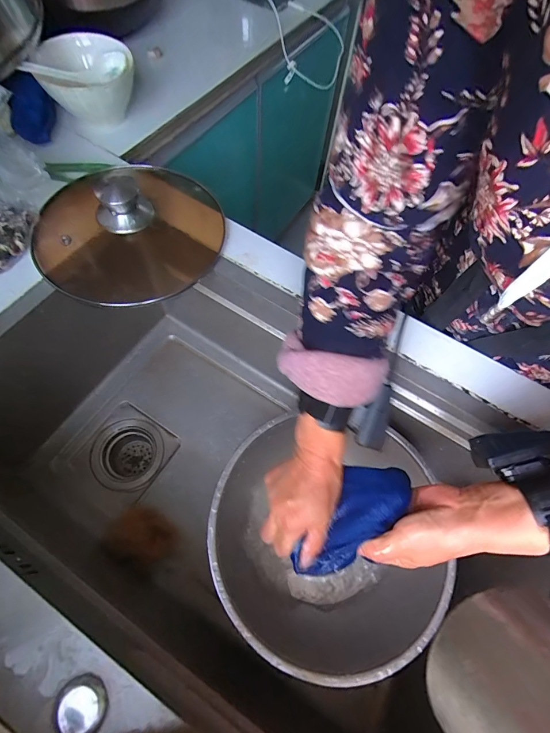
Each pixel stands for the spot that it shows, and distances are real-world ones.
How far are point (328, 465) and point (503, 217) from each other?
26.1 centimetres

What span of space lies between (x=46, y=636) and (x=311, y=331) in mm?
340

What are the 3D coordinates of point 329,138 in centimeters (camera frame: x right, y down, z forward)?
(21.2, -88.7, 130.3)

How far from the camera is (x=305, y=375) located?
31.6cm

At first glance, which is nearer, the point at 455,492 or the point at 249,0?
the point at 455,492

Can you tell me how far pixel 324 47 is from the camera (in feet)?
3.29

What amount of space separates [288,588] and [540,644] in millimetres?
462

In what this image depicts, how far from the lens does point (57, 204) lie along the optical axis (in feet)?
1.51

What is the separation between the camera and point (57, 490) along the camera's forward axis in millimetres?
490

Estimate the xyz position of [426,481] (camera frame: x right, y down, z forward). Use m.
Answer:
(0.197, 0.150, 0.436)

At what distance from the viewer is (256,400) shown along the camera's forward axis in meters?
0.58

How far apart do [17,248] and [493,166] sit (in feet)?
1.65

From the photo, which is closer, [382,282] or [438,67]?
[438,67]

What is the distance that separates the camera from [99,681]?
0.861ft

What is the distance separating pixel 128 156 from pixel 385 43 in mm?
498

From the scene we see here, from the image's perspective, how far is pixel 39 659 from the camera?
267 millimetres

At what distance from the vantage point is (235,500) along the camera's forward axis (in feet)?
1.67

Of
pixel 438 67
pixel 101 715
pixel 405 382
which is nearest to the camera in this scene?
pixel 438 67

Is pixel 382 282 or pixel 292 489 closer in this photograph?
pixel 382 282

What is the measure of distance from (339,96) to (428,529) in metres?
1.45

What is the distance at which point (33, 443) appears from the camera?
1.649ft

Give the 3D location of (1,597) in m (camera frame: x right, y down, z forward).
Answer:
(-0.232, 0.196, 0.283)

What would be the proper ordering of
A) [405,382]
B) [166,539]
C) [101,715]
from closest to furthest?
[101,715], [405,382], [166,539]
